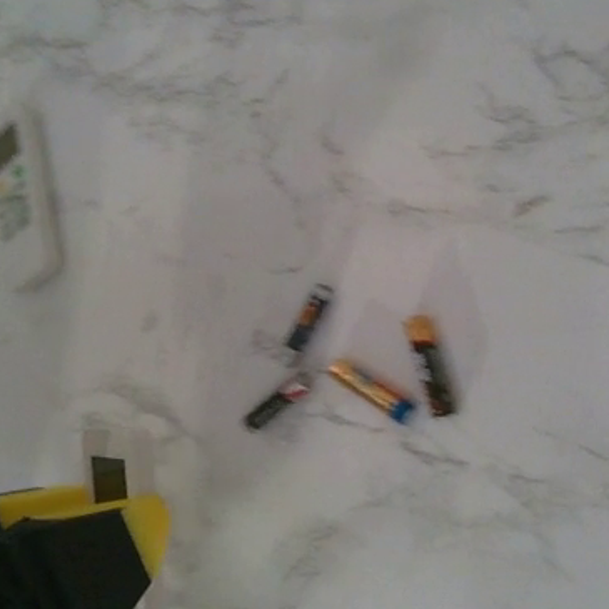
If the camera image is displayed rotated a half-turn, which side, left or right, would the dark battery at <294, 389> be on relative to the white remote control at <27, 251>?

left

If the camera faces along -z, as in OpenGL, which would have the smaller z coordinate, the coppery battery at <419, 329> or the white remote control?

the white remote control

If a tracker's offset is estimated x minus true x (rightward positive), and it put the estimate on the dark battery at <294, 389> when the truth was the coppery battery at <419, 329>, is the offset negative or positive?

negative

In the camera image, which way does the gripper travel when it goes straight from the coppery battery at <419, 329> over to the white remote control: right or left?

left

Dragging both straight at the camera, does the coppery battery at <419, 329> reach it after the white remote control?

no

